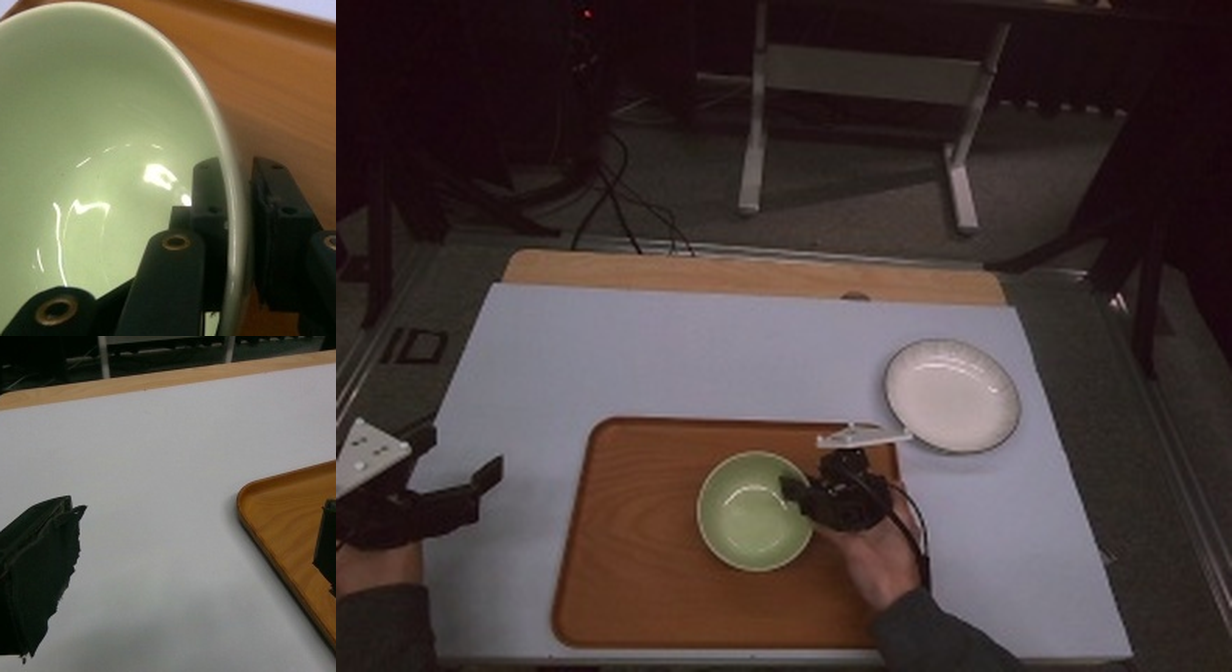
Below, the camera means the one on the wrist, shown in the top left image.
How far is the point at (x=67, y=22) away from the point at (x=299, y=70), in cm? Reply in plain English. The distance separating the point at (x=67, y=22) and the point at (x=299, y=70) is roughly 10.7 cm.
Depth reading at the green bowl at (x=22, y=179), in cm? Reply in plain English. The z-distance from the camera to the green bowl at (x=22, y=179) is 18.4 cm.
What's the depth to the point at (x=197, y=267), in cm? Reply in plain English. The distance between the lens and the point at (x=197, y=267) is 6.4 cm.
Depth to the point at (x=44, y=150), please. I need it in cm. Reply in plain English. The z-distance from the camera to the point at (x=44, y=150) is 18.2 cm.
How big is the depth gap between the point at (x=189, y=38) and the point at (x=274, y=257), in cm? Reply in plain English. The range offset of the point at (x=189, y=38) beyond the point at (x=274, y=257) is 13.2 cm.
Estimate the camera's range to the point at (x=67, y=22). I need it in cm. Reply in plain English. The z-distance from the camera to the point at (x=67, y=22) is 12.6 cm.
